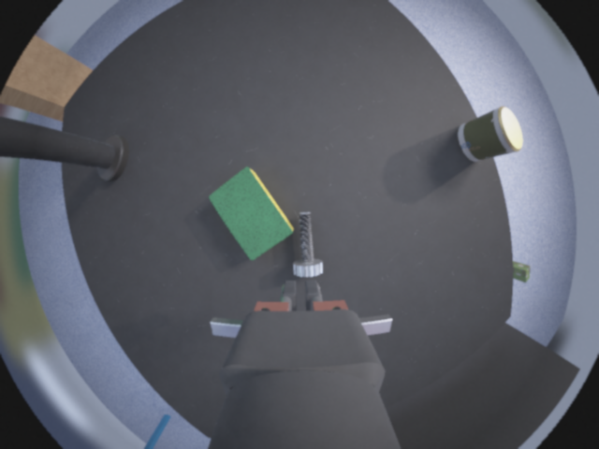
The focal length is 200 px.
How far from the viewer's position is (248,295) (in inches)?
11.13

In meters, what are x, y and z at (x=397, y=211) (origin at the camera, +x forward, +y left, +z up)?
(0.274, -0.144, 0.019)

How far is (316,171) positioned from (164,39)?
0.473 meters

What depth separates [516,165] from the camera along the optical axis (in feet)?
3.198

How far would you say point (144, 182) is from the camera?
0.268 meters

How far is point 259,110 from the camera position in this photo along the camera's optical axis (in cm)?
26.2

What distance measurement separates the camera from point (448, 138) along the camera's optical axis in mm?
265

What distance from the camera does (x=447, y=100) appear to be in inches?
10.16

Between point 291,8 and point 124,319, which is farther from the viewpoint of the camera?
point 124,319

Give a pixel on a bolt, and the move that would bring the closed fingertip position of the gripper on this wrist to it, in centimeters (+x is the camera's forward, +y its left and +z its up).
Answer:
(308, 261), offset (11.1, -1.0, 0.2)

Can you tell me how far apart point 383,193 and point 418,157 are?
9.0cm

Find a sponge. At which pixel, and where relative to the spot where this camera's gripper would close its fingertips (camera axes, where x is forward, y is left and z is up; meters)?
(251, 213), offset (0.097, 0.059, 0.062)

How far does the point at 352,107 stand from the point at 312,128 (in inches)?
2.89

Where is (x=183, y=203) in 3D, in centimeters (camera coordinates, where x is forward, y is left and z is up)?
(27.2, 17.5, 3.2)

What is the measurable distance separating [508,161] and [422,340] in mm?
1810

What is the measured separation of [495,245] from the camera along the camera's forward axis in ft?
0.920

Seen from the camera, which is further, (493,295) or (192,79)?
(493,295)

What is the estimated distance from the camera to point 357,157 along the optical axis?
26.8 cm

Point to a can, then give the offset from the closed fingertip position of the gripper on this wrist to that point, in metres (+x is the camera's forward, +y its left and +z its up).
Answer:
(490, 135), offset (0.042, -0.285, 0.182)

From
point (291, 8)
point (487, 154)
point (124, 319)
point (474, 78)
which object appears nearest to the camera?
point (487, 154)
